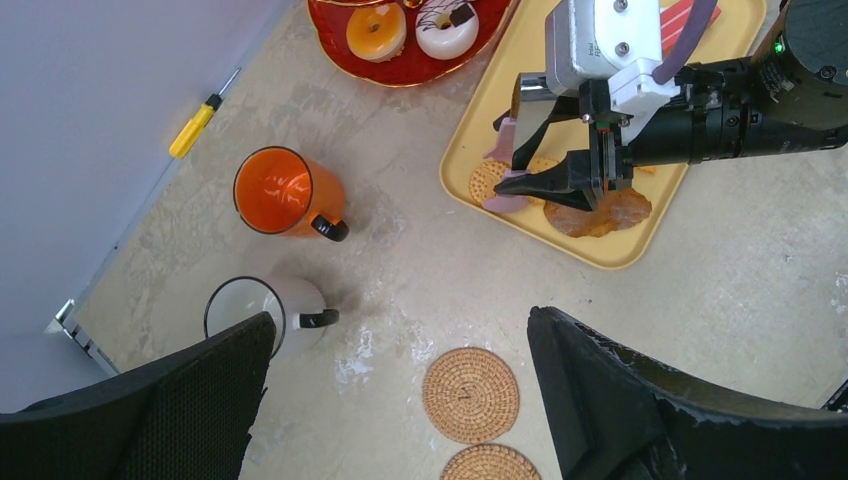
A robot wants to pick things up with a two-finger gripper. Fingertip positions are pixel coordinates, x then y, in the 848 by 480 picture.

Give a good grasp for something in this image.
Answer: [[301, 241], [315, 155]]

